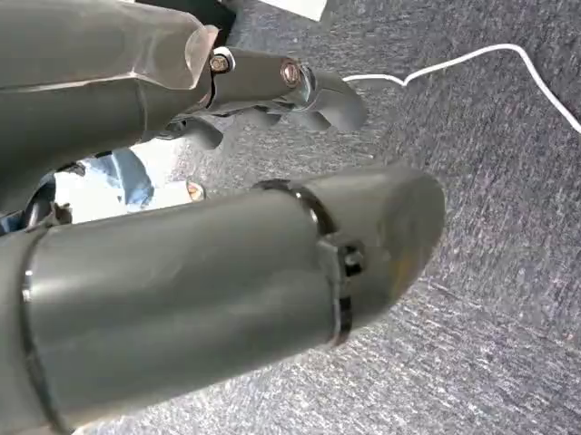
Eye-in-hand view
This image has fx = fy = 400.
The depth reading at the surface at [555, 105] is 60 centimeters.
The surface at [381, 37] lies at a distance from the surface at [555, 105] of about 41 centimeters.
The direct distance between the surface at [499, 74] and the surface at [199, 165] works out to 95 centimeters.
